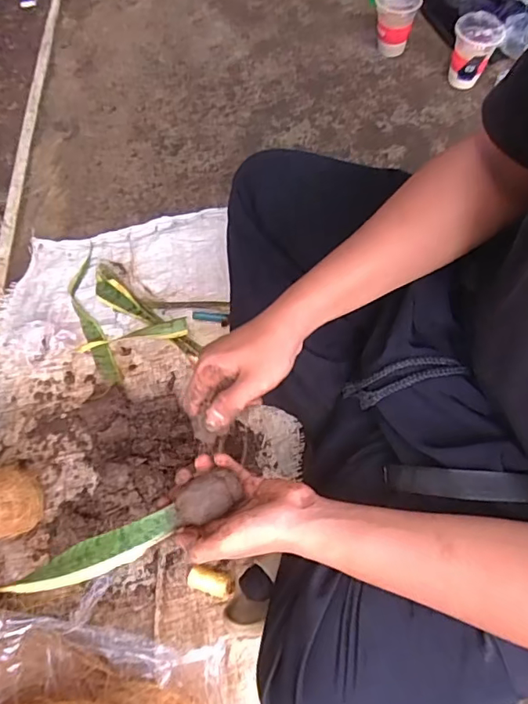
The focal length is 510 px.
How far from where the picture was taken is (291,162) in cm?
63.3

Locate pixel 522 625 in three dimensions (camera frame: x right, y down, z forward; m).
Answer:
(0.183, 0.193, 0.359)

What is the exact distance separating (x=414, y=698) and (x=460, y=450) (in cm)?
19.5

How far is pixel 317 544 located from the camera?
0.419m

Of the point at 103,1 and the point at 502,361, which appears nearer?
the point at 502,361

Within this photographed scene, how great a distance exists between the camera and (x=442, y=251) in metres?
0.450

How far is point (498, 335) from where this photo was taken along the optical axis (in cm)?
41.9

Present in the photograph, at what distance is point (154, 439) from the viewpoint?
711mm

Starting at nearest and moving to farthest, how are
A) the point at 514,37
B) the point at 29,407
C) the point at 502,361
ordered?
the point at 502,361, the point at 29,407, the point at 514,37

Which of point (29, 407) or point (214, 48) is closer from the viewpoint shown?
point (29, 407)

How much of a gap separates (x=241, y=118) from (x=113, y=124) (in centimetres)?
26.8

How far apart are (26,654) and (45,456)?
0.850 feet

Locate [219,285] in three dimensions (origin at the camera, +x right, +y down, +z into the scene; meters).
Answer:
(-0.072, -0.112, 0.865)

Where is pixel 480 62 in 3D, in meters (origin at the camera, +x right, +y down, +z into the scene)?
(0.430, -0.575, 0.984)

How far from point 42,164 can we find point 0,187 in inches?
3.66

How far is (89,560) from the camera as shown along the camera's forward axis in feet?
1.536

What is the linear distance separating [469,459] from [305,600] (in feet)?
0.616

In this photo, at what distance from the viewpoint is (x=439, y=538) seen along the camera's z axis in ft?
1.304

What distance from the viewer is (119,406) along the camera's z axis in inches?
29.13

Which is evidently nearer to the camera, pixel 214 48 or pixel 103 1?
pixel 214 48

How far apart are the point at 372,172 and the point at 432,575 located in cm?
45.6

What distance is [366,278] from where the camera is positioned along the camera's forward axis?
17.91 inches

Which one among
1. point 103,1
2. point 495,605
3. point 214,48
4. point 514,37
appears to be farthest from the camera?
point 103,1
